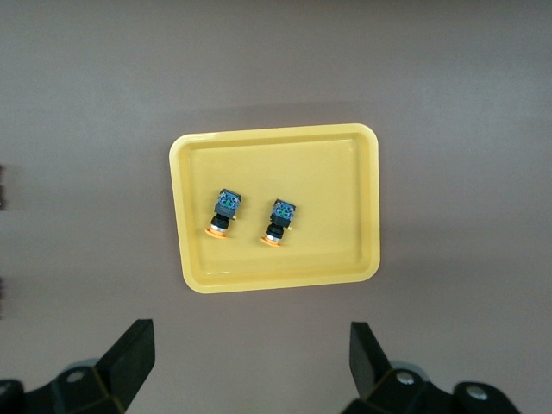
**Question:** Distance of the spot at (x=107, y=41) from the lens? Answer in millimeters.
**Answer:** Approx. 522 millimeters.

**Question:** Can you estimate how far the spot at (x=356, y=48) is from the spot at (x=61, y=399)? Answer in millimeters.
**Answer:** Approx. 572 millimeters.

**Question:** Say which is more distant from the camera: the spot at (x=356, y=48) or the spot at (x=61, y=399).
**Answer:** The spot at (x=356, y=48).

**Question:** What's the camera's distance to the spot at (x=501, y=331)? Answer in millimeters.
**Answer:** Approx. 621 millimeters.

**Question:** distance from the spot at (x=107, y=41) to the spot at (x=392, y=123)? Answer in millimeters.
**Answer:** Approx. 477 millimeters.

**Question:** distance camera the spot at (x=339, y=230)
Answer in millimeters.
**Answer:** Approx. 581 millimeters.

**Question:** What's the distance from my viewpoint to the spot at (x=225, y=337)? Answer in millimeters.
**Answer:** Approx. 606 millimeters.

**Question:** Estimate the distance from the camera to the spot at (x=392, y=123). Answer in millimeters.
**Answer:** Approx. 555 millimeters.

